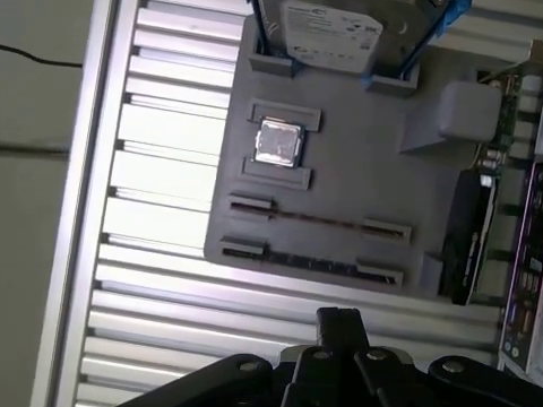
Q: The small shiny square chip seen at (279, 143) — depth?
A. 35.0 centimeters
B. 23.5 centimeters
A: A
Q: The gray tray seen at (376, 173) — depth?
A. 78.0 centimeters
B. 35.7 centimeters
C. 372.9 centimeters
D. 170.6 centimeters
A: B
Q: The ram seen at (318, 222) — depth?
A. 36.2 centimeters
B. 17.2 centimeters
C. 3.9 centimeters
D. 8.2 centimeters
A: A
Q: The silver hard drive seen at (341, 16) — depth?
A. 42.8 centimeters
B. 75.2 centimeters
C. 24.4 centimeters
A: C
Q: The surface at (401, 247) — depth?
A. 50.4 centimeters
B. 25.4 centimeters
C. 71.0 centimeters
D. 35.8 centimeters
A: D
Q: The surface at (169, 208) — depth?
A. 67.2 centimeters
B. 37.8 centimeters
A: B
